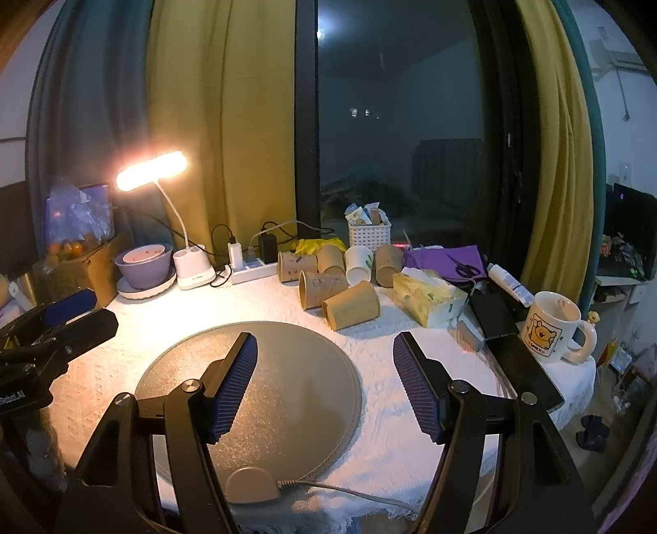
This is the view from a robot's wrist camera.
What's the depth to the shared round mat at (263, 394)?
Answer:
It's about 0.285m away.
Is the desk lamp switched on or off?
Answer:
The lamp is switched on.
Which one is less deep in the scene, pixel (407, 174) or pixel (249, 134)?
Answer:
Pixel (249, 134) is closer.
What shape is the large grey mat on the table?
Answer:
The mat is round.
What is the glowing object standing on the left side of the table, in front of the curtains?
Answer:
It is a white desk lamp.
Can you tell how far pixel (367, 78) is from the camera?
Answer:
Roughly 0.680m.
Let me know the depth of pixel (313, 63).
Answer:
Maybe 0.554m.
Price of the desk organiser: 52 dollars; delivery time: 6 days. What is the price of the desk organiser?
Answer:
The desk organiser costs 52 dollars.
